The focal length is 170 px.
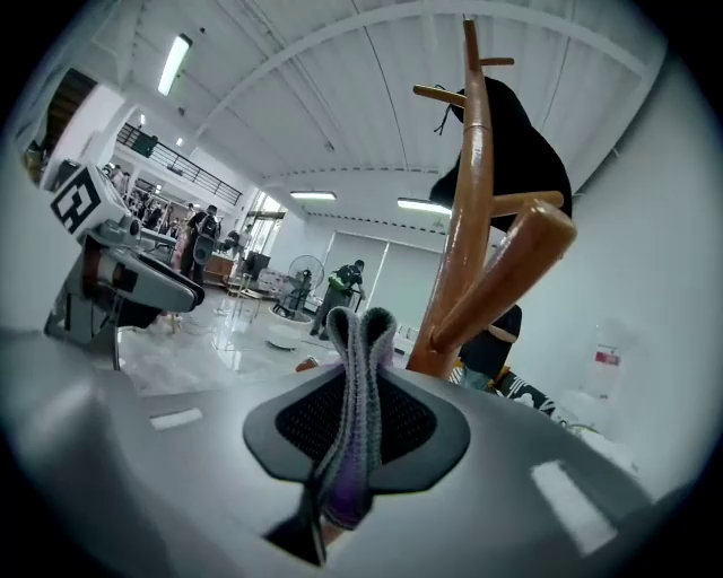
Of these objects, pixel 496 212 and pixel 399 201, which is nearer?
pixel 496 212

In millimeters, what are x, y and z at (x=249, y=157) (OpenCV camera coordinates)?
(-2313, -2583, 2659)

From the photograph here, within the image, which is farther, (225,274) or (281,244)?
(281,244)

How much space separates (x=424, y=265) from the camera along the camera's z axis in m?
3.84

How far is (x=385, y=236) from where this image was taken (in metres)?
4.21

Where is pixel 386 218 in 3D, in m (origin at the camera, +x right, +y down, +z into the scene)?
(0.587, -1.521, 3.851)

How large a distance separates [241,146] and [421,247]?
4370mm

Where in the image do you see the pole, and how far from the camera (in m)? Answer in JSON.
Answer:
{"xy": [469, 227], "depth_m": 0.115}

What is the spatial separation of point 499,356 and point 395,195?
111.08 inches

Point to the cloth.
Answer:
[359,379]

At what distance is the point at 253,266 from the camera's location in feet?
14.92

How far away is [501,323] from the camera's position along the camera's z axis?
1103 millimetres

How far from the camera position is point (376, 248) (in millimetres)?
4351

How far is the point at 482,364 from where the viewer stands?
110.7cm

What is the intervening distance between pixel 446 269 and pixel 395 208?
3.53 meters

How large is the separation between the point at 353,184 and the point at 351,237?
1.82 m

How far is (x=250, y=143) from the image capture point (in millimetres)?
2238

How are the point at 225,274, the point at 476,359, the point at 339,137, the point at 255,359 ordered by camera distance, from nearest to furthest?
1. the point at 476,359
2. the point at 255,359
3. the point at 339,137
4. the point at 225,274

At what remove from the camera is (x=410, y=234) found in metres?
3.97
